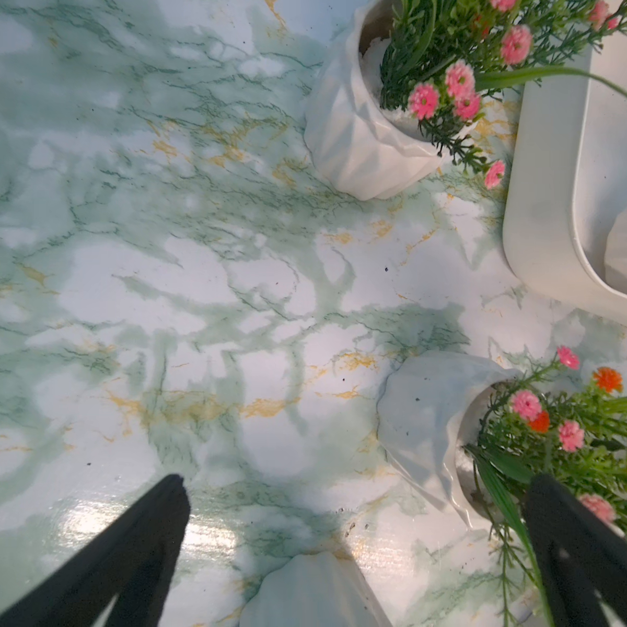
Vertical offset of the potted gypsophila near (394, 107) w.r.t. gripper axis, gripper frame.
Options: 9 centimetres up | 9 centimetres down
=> 9 centimetres up
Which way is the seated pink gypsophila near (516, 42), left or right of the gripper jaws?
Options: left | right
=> right
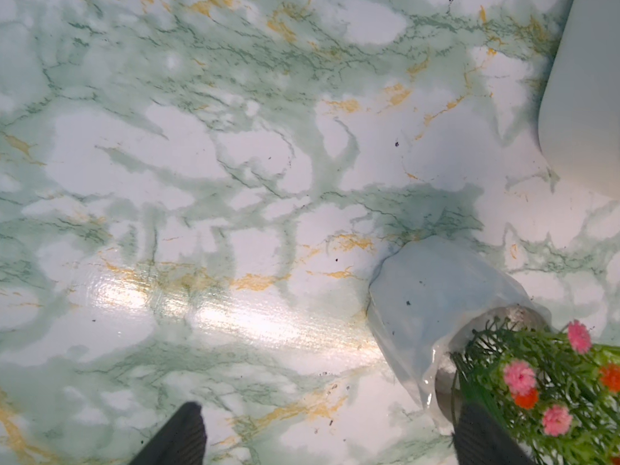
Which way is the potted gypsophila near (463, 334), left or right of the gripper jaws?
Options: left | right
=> right
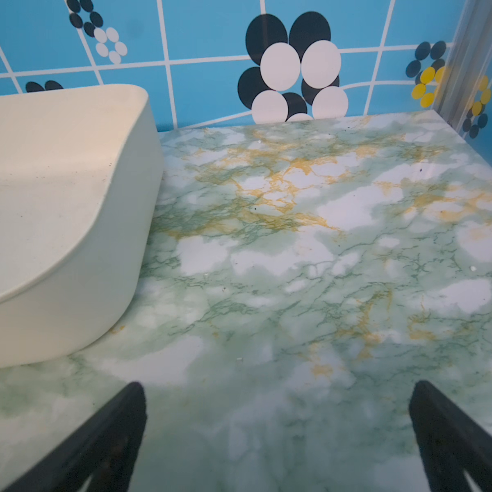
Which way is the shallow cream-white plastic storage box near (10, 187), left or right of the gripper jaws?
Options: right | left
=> left
